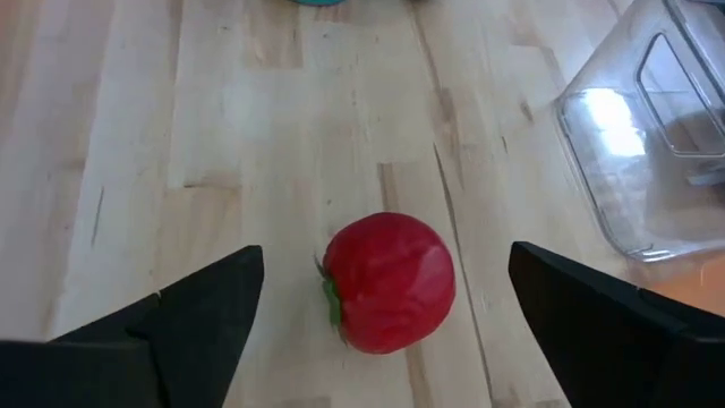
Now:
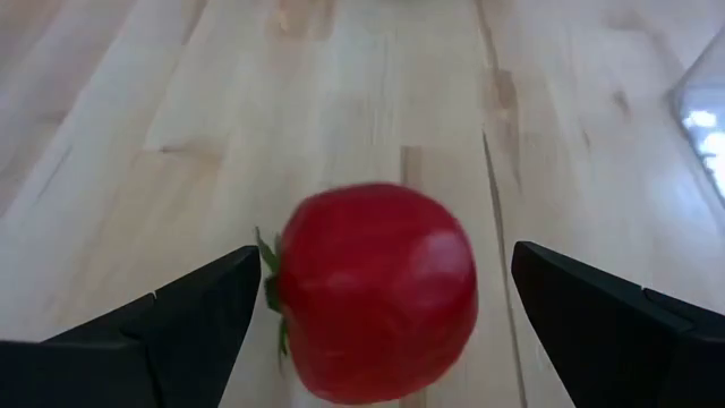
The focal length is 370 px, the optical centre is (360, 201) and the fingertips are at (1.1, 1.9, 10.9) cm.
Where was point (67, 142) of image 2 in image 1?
[96, 188]
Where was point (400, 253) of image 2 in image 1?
[412, 264]
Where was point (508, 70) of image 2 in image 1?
[446, 87]
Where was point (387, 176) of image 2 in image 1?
[371, 190]
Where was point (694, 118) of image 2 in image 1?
[573, 122]
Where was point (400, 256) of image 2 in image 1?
[412, 267]
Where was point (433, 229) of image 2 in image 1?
[431, 248]
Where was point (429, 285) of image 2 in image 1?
[431, 280]
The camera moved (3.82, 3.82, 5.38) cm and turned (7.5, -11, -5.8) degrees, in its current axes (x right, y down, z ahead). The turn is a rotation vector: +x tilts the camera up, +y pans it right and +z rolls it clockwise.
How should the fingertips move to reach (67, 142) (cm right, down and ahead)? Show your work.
Match in image 1: (96, 188)
Lens distortion: small
With the camera's turn undone = (96, 188) rotated by (-7.5, 11, 5.8) degrees = (191, 215)
Shift in x = 191 - 67 = 124 px
Pixels from centre = 191 - 360 = -169 px
Depth = (focal length · move right - pixels from centre · move ahead) / shift = (370 · 3.82 - (-169) · 5.38) / 124 = (1413.4 - (-909.22)) / 124 = 2322.62 / 124 = 18.7 cm
Right of the camera ≈ -15.1 cm
Down from the camera ≈ -3.0 cm
From the fingertips = (right, down, depth) - fingertips = (-15.1, -3.0, 18.7) - (1.1, 1.9, 10.9) = (-16.2, -4.9, 7.8) cm
Between the fingers? no
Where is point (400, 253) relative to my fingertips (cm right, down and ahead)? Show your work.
Match in image 1: (412, 264)
Lens distortion: small
With the camera's turn undone = (412, 264) rotated by (-7.5, 11, 5.8) degrees = (481, 329)
Shift in x = 481 - 400 = 81 px
Pixels from centre = 481 - 360 = 121 px
Depth = (focal length · move right - pixels from centre · move ahead) / shift = (370 · 3.82 - 121 · 5.38) / 81 = (1413.4 - 650.98) / 81 = 762.42 / 81 = 9.4 cm
Right of the camera = (x - centre x) · depth / focal length = (400 - 360) · 9.4 / 370 = 1.0 cm
Down from the camera = (y - centre y) · depth / focal length = (253 - 201) · 9.4 / 370 = 1.3 cm
From the fingertips = (right, down, depth) - fingertips = (1.0, 1.3, 9.4) - (1.1, 1.9, 10.9) = (-0.1, -0.6, -1.5) cm
Between the fingers? maybe
